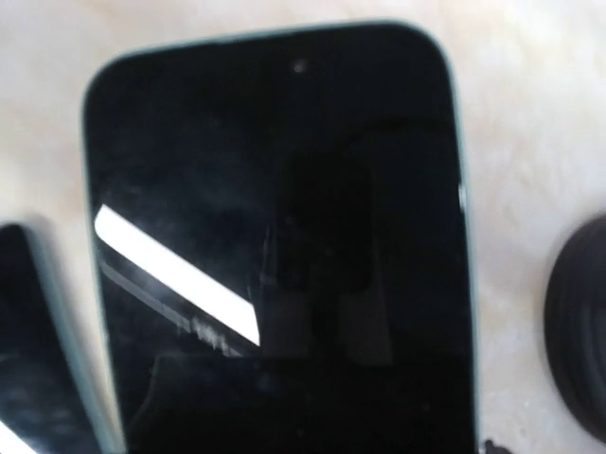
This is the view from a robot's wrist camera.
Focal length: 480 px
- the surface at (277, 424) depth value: 8.9 cm
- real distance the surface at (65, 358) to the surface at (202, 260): 10.4 cm
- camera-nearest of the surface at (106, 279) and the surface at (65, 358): the surface at (106, 279)
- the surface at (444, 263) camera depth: 8.5 cm
